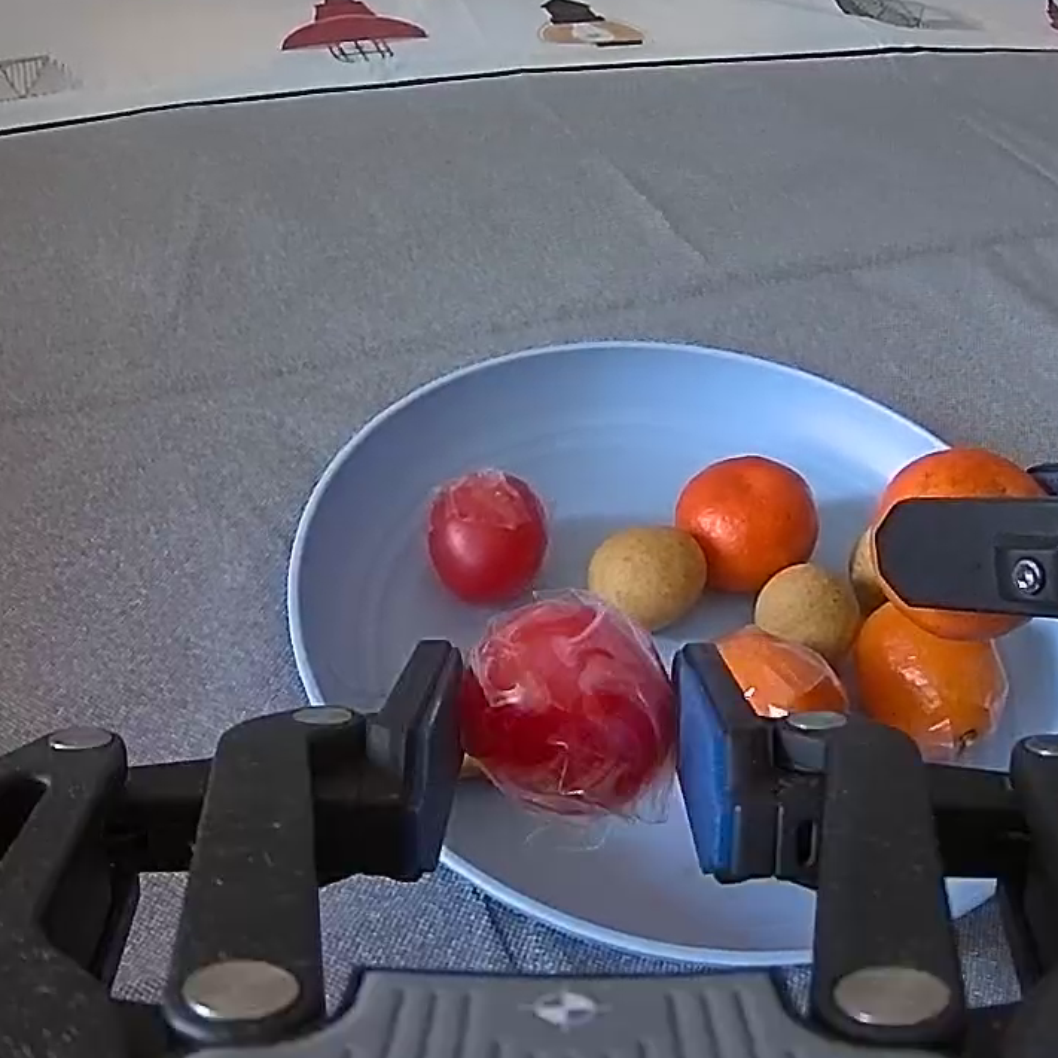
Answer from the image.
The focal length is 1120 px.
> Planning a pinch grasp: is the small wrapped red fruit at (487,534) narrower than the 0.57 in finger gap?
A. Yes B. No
B
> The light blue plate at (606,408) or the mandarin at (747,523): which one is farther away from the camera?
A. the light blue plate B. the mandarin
A
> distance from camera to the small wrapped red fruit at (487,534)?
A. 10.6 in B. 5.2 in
A
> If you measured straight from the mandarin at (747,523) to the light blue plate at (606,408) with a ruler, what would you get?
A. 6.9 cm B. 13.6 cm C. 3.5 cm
A
